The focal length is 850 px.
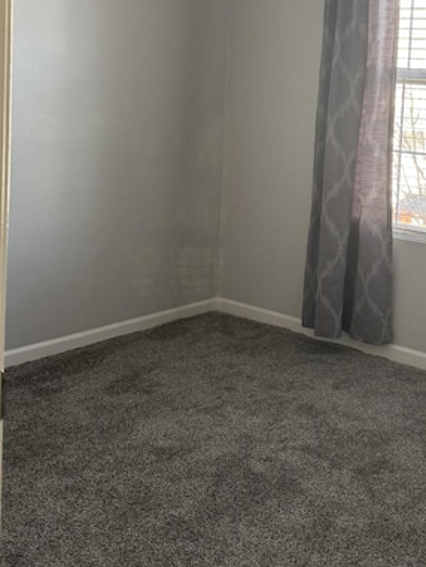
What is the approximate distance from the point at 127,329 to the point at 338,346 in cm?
104

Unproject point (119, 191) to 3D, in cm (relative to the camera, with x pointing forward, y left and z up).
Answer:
(414, 44, 45)

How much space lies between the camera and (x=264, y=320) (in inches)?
177

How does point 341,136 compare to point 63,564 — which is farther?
point 341,136

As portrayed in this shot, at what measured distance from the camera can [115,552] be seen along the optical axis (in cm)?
246

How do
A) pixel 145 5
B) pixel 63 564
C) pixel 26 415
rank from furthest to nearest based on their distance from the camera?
pixel 145 5 > pixel 26 415 > pixel 63 564

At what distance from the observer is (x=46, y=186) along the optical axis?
3.85 m

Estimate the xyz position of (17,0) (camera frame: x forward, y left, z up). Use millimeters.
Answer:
(3511, 818, 1178)

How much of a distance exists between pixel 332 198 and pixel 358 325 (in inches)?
23.8

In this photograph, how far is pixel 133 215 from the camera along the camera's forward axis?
167 inches

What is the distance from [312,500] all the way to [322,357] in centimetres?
129

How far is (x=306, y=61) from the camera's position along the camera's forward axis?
4.06 metres

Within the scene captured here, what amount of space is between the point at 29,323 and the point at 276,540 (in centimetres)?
181

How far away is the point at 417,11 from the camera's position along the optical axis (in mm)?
3615

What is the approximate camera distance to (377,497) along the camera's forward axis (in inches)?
108

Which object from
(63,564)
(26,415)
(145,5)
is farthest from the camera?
(145,5)

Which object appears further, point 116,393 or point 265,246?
point 265,246

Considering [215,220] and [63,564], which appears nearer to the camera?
[63,564]

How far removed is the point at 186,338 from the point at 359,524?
179cm

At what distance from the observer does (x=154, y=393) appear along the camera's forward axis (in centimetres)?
357

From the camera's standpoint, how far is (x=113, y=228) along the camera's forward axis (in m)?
4.16

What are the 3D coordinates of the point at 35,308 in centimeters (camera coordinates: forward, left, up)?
(393, 78, -10)

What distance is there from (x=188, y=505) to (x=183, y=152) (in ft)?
7.01
